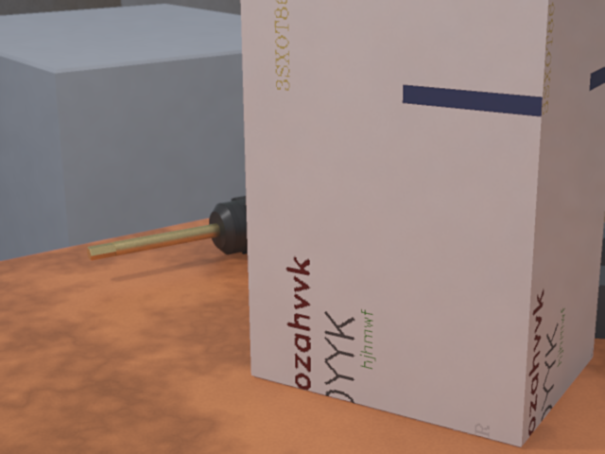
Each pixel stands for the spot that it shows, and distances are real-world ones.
Question: how far away is point (304,286) from point (475,66)
Answer: roughly 8.4 cm

Question: Please tell me the depth of point (527,268) as seen from the camera.
Answer: roughly 26.1 cm

Question: Estimate, in the real 3D scene, the distance from point (527,268) to point (280,2).
Answer: roughly 9.6 cm

Question: Estimate the camera's range to point (280,2).
Answer: roughly 27.8 cm

Question: What's the depth to point (378,145)?
Answer: roughly 27.4 cm

Question: For the log: distance between point (415,297) and point (378,145)?
Answer: roughly 4.3 cm

Question: Depth of point (490,128) from the viewer?
Answer: roughly 25.6 cm

